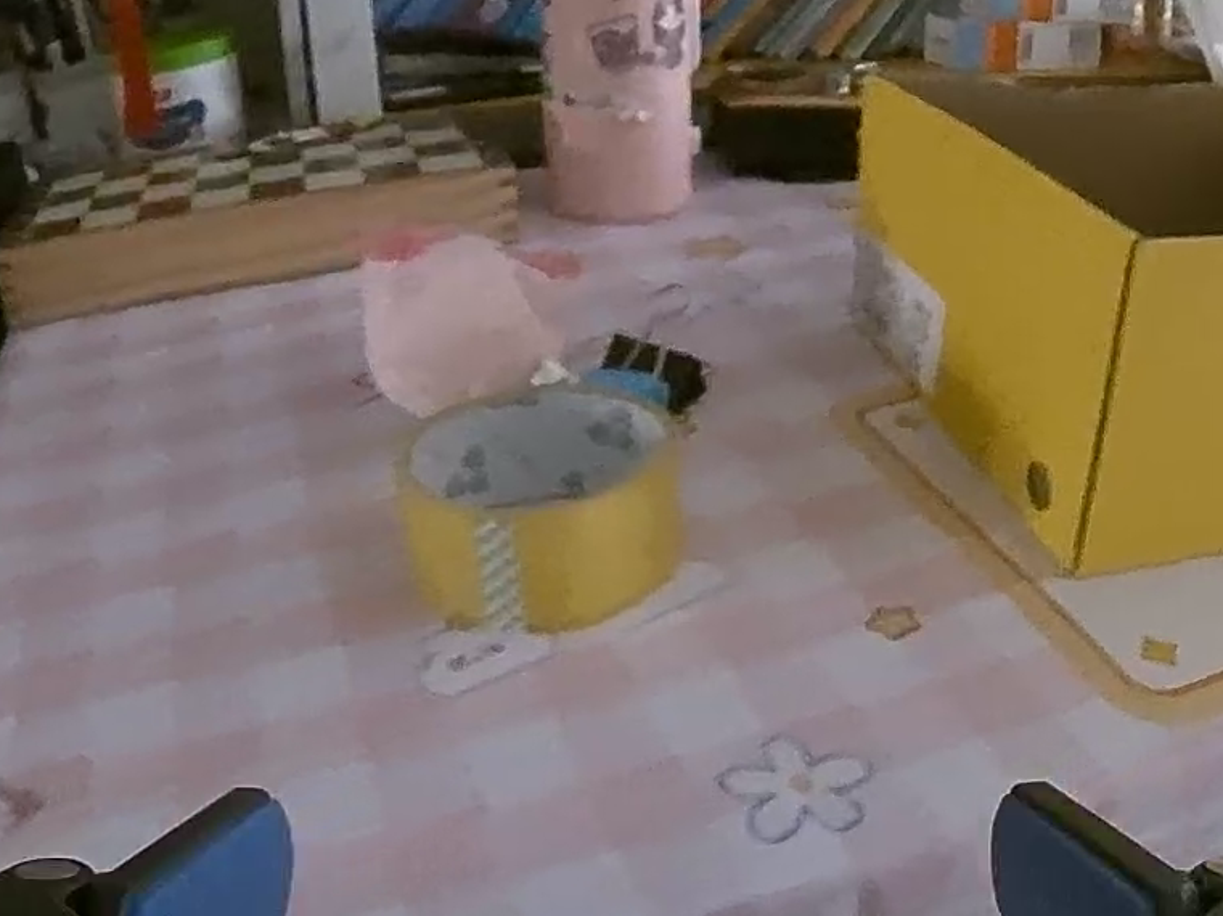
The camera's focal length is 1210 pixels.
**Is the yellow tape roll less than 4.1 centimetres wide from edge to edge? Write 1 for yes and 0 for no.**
0

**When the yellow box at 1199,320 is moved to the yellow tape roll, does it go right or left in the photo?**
Left

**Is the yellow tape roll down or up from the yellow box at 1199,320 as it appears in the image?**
Down

